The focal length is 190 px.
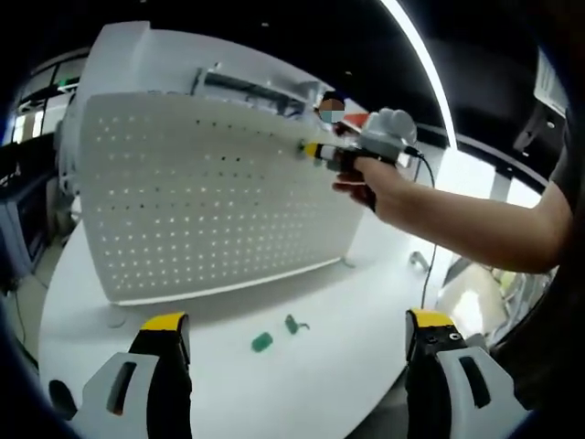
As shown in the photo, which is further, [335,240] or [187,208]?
[335,240]

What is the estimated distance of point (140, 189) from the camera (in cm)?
21.5

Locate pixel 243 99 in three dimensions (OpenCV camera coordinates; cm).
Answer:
(-74.3, -178.3, 230.7)

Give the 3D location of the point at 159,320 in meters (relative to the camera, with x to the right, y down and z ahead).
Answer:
(-0.072, 0.051, 0.074)

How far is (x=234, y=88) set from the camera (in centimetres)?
208.1

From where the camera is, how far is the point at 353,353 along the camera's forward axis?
31.1 cm

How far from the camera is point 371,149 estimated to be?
23.8 cm

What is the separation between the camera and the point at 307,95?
2.370 m

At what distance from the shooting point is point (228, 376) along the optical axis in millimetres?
220

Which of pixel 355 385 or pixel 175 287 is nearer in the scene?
pixel 355 385

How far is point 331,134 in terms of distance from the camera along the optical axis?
1.292 ft

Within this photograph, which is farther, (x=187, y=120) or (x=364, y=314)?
(x=364, y=314)

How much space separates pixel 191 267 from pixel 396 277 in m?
0.650

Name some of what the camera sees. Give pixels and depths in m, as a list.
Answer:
- white bench (346, 385): 0.240 m
- upright white pegboard (210, 197): 0.296 m

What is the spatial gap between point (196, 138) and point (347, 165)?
227mm

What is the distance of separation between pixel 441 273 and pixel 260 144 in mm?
962

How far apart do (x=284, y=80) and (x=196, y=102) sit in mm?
3177

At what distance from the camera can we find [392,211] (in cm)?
20.6
